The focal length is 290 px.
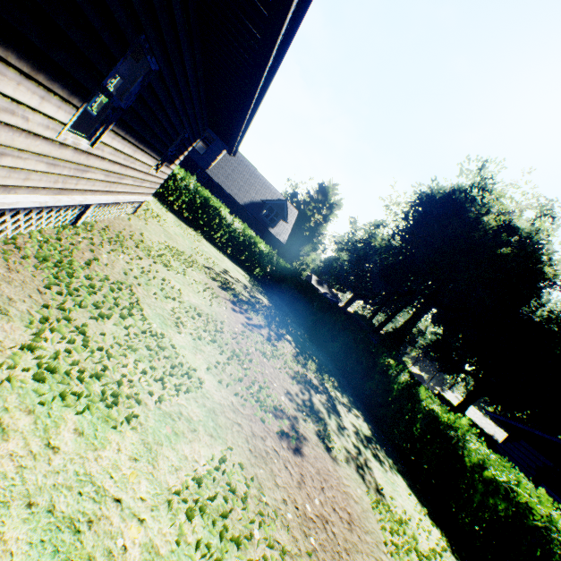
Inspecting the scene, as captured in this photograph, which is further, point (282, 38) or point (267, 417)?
point (267, 417)

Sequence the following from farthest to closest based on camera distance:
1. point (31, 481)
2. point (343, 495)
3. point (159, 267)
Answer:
point (159, 267) → point (343, 495) → point (31, 481)

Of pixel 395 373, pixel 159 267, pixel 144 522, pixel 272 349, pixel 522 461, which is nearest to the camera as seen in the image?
pixel 144 522

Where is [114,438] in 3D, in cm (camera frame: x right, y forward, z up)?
(-170, 295, -163)

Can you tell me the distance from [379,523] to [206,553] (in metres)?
3.99

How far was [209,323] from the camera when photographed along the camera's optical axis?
725cm

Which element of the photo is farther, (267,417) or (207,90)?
(207,90)

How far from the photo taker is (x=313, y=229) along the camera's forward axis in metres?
66.2

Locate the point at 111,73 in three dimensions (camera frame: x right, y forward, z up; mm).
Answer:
(-1979, 3354, 2420)

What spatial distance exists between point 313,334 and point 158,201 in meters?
12.3

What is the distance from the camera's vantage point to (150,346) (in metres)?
4.66

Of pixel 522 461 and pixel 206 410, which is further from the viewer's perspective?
pixel 522 461

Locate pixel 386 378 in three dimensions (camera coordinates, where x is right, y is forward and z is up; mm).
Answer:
(4606, 12473, -4252)

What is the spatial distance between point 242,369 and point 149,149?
18.2ft

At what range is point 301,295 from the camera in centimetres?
2225

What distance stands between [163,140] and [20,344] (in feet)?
19.0

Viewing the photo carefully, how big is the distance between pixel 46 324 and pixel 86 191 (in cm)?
299

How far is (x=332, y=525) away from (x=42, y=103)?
21.0 ft

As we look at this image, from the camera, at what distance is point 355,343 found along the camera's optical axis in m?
15.1

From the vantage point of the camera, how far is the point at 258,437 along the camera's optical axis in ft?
15.4

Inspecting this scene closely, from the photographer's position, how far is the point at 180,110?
6.50 metres

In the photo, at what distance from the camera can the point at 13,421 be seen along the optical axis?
2391 mm

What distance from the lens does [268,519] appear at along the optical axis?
360 centimetres
